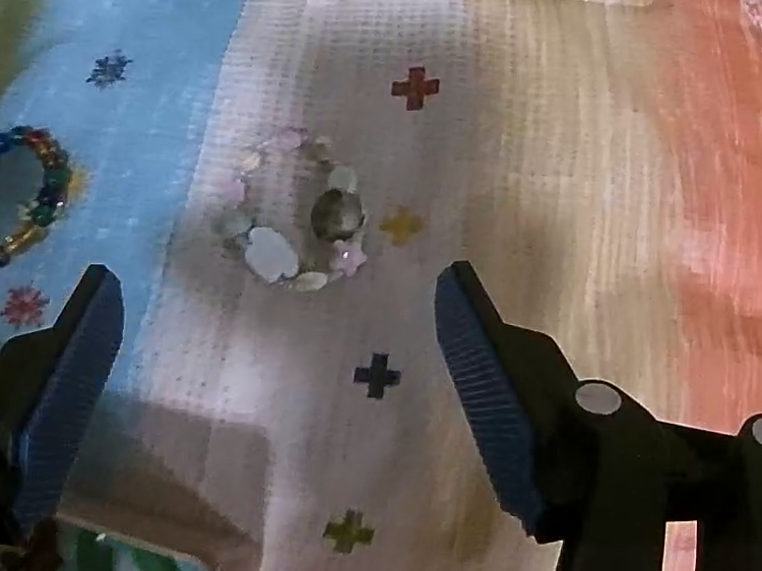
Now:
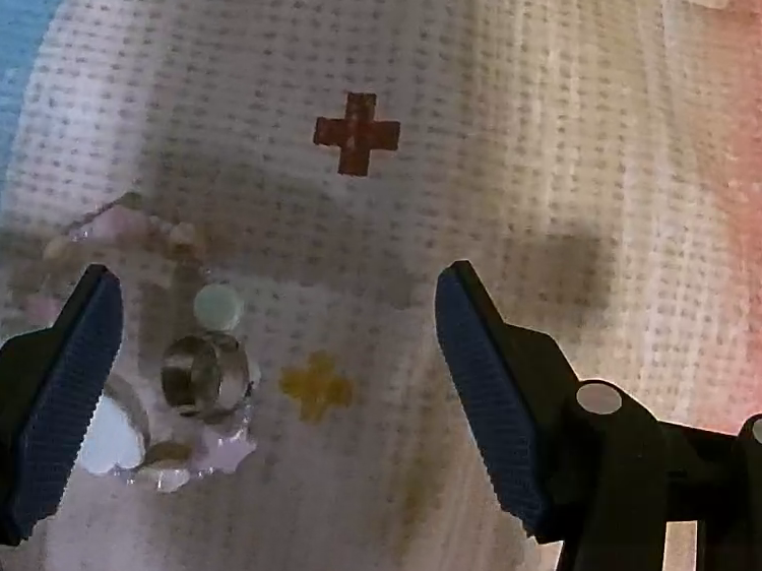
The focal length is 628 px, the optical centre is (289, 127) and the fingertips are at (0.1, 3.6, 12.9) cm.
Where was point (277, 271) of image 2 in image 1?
[375, 164]
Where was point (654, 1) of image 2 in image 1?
[599, 7]
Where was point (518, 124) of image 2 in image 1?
[510, 78]
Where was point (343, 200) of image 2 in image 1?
[411, 123]
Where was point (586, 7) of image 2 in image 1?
[552, 13]
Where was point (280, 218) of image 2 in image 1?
[375, 135]
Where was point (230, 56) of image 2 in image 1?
[340, 52]
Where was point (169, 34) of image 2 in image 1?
[304, 42]
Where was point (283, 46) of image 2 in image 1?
[371, 46]
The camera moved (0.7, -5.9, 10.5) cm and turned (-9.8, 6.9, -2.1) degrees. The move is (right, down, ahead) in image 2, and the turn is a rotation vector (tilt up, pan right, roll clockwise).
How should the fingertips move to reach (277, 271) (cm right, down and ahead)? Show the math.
In image 1: (375, 164)
Lens distortion: small
With the camera's turn undone = (375, 164) rotated by (9.8, -6.9, 2.1) degrees = (299, 58)
Disparity in y = 58 - 271 = -213 px
Pixels from centre = 58 - 127 = -69 px
Depth = (focal length · move down - pixels from centre · move ahead) / disparity = (628 · (-5.9) - (-69) · 10.5) / (-213) = (-3705.2 - (-724.5)) / (-213) = -2980.7 / (-213) = 14.0 cm
Right of the camera = (x - centre x) · depth / focal length = (277 - 289) · 14.0 / 628 = -0.3 cm
Down from the camera = (y - centre y) · depth / focal length = (271 - 127) · 14.0 / 628 = 3.2 cm
From the fingertips = (right, down, depth) - fingertips = (-0.3, 3.2, 14.0) - (0.1, 3.6, 12.9) = (-0.4, -0.4, 1.1) cm
Would closing now pinch that exact spot? maybe
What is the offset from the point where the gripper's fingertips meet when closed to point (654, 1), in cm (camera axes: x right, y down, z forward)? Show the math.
In image 1: (599, 7)
Lens distortion: large, but it mostly cancels out here
With the camera's turn undone = (599, 7) rotated by (9.8, -6.9, 2.1) degrees = (527, -90)
Disparity in x = 527 - 654 = -127 px
Pixels from centre = 527 - 289 = 238 px
Depth = (focal length · move right - pixels from centre · move ahead) / disparity = (628 · 0.7 - 238 · 10.5) / (-127) = (439.6 - 2499) / (-127) = -2059.4 / (-127) = 16.2 cm
Right of the camera ≈ 11.0 cm
Down from the camera ≈ -3.8 cm
From the fingertips = (right, down, depth) - fingertips = (11.0, -3.8, 16.2) - (0.1, 3.6, 12.9) = (10.9, -7.4, 3.3) cm
Would closing now pinch that exact spot? no
